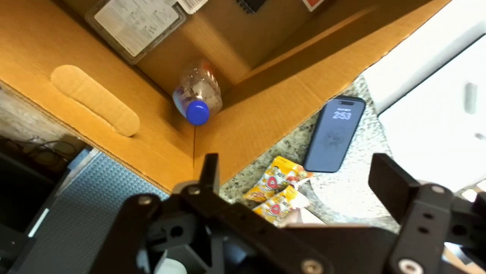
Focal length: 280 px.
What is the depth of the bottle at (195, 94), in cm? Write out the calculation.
Physical span: about 7.0 cm
Opposite edges: (175, 103), (218, 85)
Apparent span = sqrt((218 - 175)^2 + (103 - 85)^2) = 47 px
Distance from the camera = focal length * physical span / apparent span = 280 * 7.0 / 47 = 41.7 cm
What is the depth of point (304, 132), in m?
0.47
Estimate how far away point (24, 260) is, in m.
0.91
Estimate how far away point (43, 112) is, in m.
0.26
